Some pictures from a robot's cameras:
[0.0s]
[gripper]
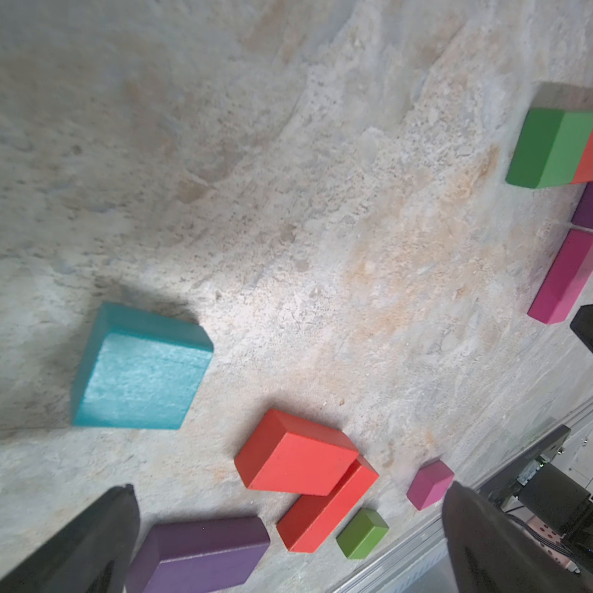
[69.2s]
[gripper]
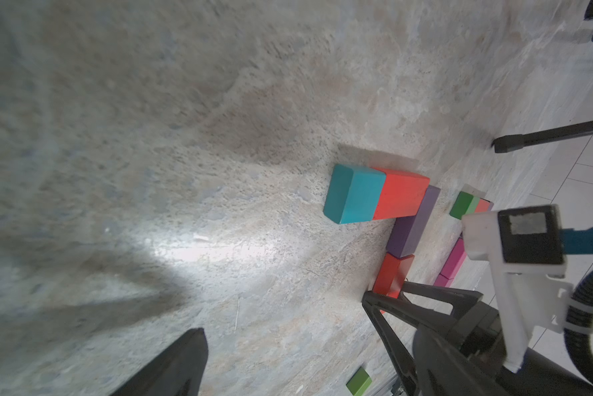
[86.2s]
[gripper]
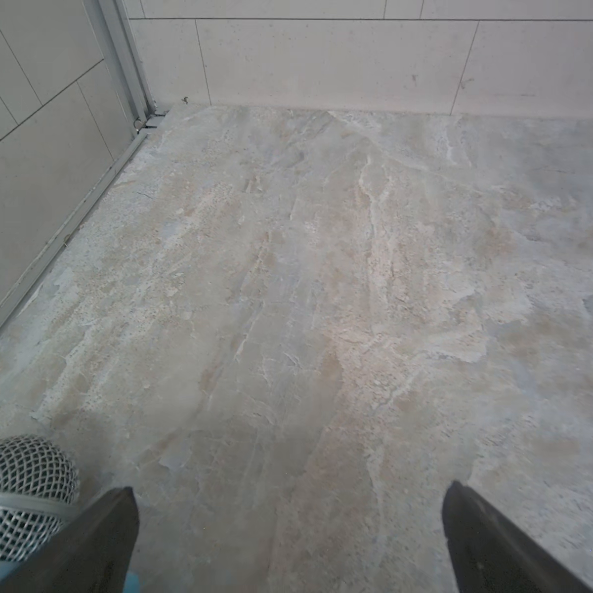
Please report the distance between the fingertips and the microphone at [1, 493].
About 4.3 inches straight-line.
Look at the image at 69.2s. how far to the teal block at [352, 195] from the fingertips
Approximately 2.6 inches.
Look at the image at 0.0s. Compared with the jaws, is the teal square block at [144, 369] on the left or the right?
Left, as far as I can tell.
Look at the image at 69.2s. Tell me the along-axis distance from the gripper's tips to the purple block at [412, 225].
The purple block at [412, 225]: 3.7 inches.
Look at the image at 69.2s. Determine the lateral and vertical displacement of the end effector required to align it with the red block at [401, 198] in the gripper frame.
Slide 2.4 inches to the right and 1.0 inches up.
